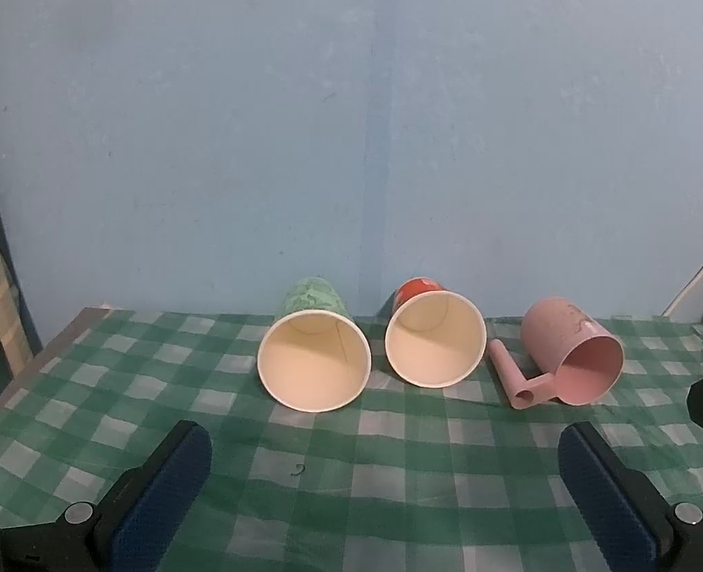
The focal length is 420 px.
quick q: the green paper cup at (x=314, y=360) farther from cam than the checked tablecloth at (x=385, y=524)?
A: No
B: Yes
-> B
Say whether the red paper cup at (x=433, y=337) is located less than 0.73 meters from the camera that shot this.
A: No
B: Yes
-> B
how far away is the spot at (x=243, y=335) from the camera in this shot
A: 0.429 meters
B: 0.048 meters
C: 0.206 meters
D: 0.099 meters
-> A
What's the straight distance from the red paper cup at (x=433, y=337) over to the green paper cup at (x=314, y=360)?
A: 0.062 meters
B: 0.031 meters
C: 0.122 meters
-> C
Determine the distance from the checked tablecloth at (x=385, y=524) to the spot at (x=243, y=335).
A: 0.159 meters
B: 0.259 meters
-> B
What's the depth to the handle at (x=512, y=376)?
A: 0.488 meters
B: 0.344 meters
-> B
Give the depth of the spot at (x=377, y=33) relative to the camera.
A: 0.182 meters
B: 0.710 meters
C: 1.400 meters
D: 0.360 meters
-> D
